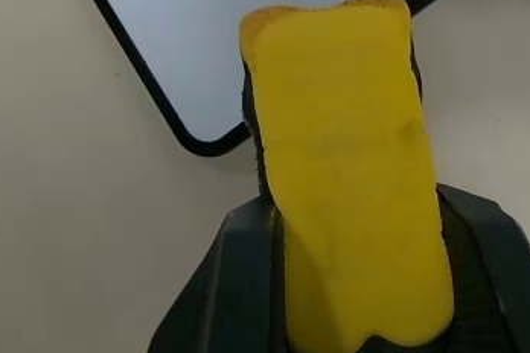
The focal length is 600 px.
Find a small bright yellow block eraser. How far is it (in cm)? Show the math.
Location: (334, 89)
Edge pixels: (270, 189), (431, 164)
Size in the image = sqrt((431 - 270)^2 + (189 - 164)^2) = 163 px
Physical size: about 2.4 cm
Distance = focal length * physical size / size in the image = 600 * 2.4 / 163 = 8.8 cm
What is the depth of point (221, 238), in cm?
8.0
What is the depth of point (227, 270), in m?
0.072
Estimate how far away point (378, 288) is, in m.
0.080
